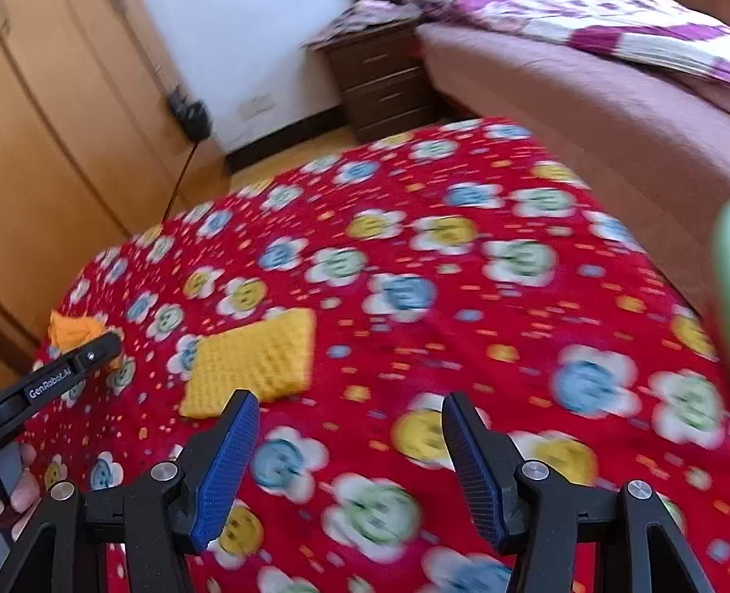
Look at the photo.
Prompt: Can you see the cloth-covered table? Return a boolean.
Response: true

Prompt: What's the distance between the surface at <361, 19> and the surface at <466, 560>?
Response: 172.2 centimeters

Prompt: Measured from the camera, is the surface at <137, 356> farther than the surface at <615, 448>? Return a boolean.
Response: true

